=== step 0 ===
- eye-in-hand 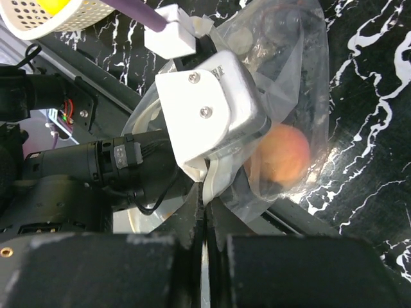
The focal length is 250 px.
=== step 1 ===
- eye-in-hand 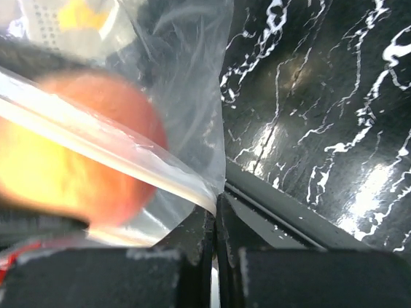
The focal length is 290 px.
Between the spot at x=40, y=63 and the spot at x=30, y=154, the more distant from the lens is the spot at x=40, y=63.
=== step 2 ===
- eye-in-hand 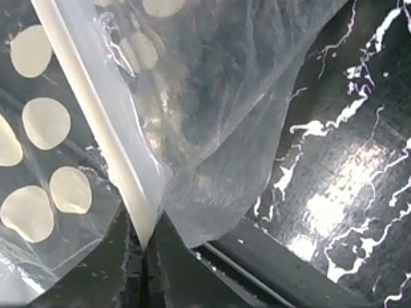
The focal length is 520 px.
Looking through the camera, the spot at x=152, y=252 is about 4.1 in away.
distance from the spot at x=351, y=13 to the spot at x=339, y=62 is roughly 1.2 in
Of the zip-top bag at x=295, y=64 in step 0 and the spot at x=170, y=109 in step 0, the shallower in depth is the spot at x=170, y=109 in step 0.
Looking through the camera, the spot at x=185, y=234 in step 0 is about 3.1 in away.
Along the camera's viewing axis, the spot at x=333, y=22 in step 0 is 9.5 in out.
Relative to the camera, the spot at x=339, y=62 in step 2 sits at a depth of 12.7 in.
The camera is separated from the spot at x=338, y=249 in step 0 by 1.3 in.
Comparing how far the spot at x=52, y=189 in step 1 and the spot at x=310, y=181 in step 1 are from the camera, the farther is the spot at x=310, y=181 in step 1.
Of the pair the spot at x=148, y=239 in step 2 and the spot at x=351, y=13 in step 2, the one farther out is the spot at x=351, y=13 in step 2.
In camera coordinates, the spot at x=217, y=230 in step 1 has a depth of 3.7 in.
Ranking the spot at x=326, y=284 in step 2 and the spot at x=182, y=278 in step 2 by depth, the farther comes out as the spot at x=326, y=284 in step 2.
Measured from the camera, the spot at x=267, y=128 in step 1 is 13.2 in away.
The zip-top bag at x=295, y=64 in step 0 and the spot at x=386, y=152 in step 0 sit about 5.0 in from each other.
